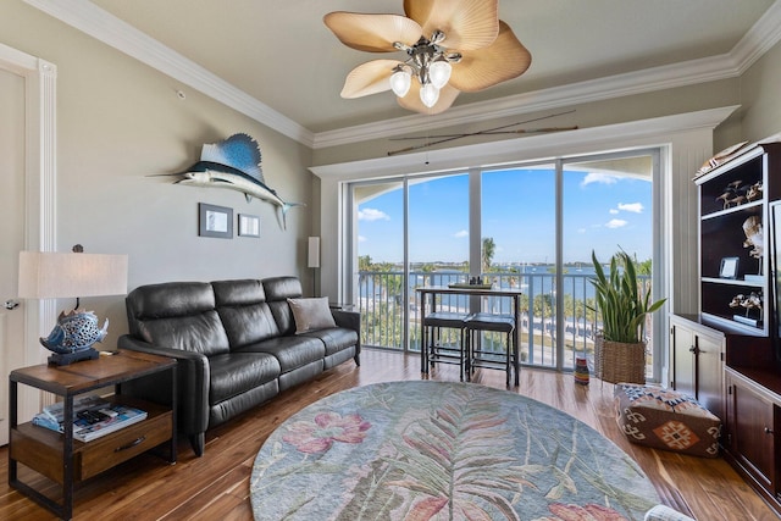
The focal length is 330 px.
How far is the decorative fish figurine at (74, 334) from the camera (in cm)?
182.0
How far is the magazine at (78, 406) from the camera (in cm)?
181.7
